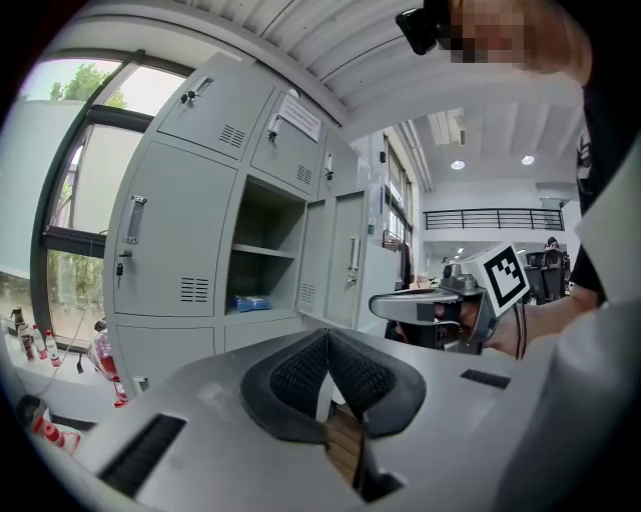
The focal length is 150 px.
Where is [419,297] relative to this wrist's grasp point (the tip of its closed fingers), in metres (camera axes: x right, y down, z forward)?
(0.099, -0.007, 0.037)

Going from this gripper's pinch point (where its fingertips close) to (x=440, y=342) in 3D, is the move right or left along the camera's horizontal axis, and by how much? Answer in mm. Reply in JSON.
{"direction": "right", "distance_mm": 141}

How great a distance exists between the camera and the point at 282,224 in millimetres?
708

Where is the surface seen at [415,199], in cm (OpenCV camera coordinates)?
(394.8, -238.1, 564.0)

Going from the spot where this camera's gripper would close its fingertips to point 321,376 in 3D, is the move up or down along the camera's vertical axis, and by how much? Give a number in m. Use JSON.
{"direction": "down", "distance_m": 0.033}

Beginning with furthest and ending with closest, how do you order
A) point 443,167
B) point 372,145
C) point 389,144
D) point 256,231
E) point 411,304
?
point 443,167, point 389,144, point 372,145, point 256,231, point 411,304

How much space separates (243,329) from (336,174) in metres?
0.754

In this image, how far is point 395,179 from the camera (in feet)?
13.830

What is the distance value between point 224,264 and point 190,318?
0.556 feet

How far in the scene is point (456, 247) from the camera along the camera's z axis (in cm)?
522.9

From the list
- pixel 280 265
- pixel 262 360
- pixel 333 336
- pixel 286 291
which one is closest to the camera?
pixel 262 360

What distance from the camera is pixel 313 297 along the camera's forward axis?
0.501 meters

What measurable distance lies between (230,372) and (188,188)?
0.431 meters

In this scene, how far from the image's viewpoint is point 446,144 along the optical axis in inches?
139.70

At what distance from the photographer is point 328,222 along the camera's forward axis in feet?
1.618

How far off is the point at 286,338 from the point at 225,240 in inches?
14.82

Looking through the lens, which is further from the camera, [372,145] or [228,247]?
[372,145]

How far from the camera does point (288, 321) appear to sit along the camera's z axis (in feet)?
1.703

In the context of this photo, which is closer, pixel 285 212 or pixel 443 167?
pixel 285 212

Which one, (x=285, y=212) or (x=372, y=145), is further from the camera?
(x=372, y=145)

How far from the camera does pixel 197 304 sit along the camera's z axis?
0.312m

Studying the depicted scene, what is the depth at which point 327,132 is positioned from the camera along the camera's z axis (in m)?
0.638

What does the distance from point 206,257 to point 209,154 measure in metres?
0.281

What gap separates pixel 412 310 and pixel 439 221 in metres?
7.473

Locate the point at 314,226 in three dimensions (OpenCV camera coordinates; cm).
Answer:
(-2.7, -10.5, 54.1)

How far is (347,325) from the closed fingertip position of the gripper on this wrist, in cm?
33.4

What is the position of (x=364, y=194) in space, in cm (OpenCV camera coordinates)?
(12.5, -18.2, 42.6)
